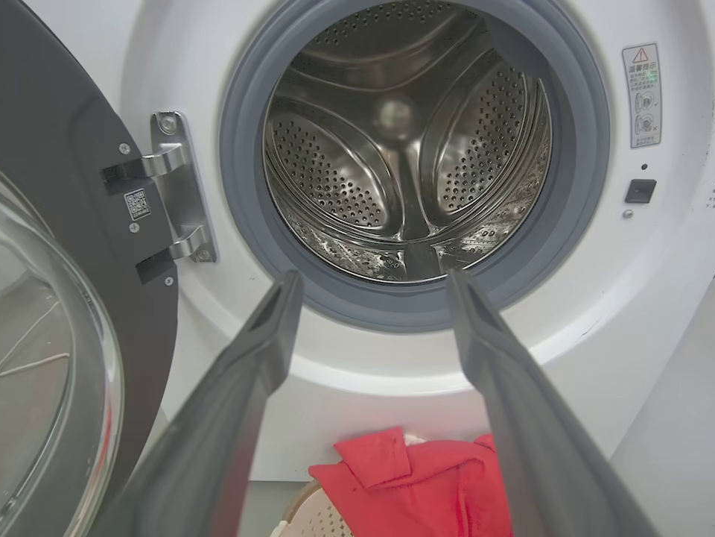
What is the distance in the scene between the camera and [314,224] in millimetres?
777

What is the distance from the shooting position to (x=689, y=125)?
276 mm

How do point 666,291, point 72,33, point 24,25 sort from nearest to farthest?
point 24,25 < point 72,33 < point 666,291

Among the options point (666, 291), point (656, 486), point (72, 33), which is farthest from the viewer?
point (656, 486)

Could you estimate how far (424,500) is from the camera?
0.433 metres

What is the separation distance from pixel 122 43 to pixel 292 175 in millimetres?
479

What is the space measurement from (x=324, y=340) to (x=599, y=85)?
36.4cm

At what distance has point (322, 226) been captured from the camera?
2.570 feet

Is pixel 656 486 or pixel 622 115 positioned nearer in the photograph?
pixel 622 115

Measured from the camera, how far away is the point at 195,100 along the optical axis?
306 millimetres

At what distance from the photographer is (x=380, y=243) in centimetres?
79.3

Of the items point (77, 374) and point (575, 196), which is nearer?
point (77, 374)

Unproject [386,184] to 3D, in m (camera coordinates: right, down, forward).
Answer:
(0.058, -0.168, 0.733)

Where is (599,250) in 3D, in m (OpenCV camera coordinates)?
(0.242, -0.018, 0.351)

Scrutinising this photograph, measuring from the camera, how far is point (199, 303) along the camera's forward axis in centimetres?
39.9

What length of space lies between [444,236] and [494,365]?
716 mm

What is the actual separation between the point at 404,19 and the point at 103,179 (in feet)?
1.680

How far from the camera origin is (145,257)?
0.995ft

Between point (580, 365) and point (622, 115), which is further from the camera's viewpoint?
point (580, 365)

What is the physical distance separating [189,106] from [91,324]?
195 millimetres

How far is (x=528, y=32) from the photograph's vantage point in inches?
10.13

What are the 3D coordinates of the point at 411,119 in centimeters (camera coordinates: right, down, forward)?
(9.9, -27.5, 66.7)

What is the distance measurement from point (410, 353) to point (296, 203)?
438mm
